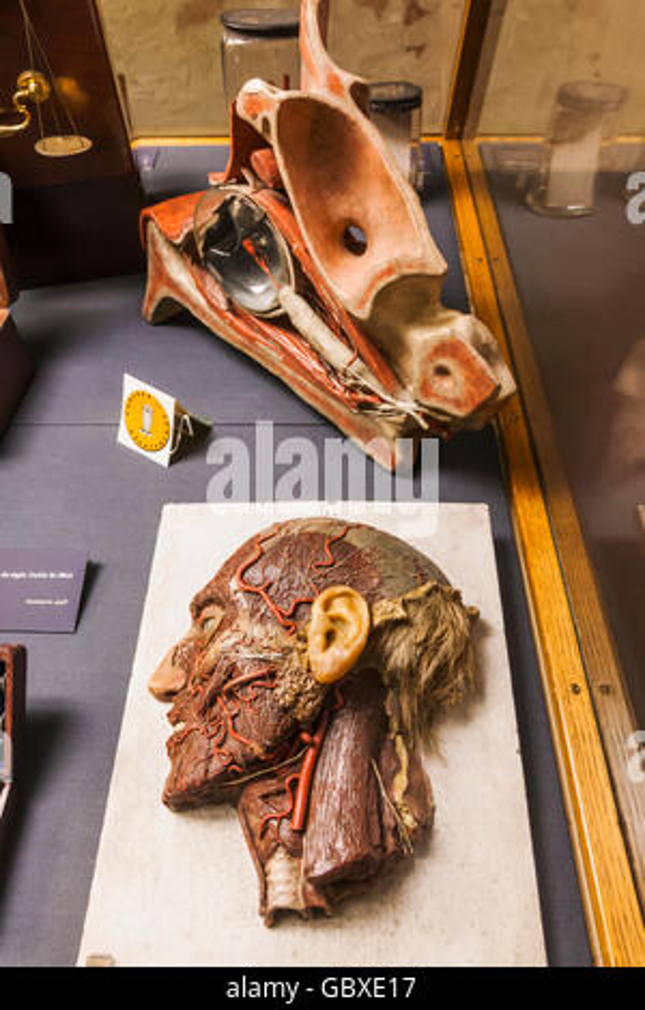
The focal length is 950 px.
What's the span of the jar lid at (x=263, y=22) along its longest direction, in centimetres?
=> ~8.9 cm
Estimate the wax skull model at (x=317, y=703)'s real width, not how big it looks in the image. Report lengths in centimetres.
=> ~20.1 cm
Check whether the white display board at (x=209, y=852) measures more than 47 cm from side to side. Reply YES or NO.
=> NO
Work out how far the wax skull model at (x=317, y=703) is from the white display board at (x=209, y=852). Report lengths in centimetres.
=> ~13.2 cm
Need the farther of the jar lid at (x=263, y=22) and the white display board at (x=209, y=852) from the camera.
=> The jar lid
